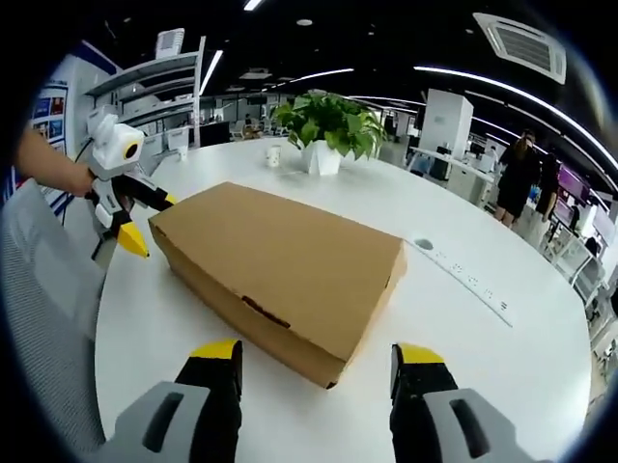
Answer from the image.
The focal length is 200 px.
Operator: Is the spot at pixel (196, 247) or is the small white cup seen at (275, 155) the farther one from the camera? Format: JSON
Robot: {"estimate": "small white cup seen at (275, 155)"}
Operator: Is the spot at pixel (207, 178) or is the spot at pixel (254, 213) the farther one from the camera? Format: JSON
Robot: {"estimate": "spot at pixel (207, 178)"}
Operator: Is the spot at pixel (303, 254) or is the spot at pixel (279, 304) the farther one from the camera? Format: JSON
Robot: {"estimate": "spot at pixel (303, 254)"}
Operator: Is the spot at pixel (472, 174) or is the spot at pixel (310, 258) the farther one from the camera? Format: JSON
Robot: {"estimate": "spot at pixel (472, 174)"}
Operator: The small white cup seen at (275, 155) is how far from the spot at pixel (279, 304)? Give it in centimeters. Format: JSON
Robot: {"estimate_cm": 71.5}
